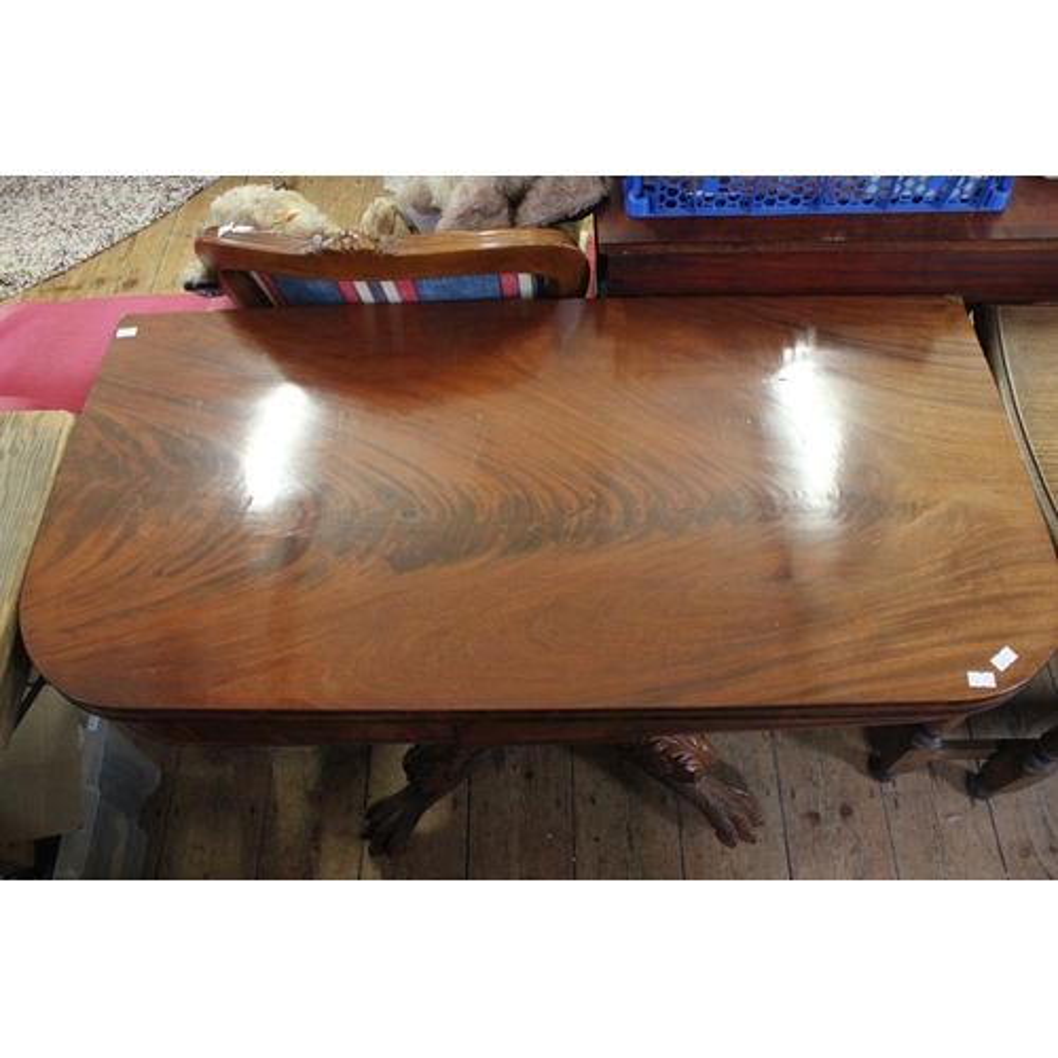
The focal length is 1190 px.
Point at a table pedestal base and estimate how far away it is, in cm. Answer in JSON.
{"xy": [648, 756], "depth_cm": 190.7}
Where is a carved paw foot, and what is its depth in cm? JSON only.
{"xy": [699, 786], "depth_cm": 198.9}
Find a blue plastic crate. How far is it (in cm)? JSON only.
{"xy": [811, 193], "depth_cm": 171.7}
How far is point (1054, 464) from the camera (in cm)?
173.8
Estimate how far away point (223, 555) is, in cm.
152.4
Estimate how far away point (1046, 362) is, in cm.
181.5
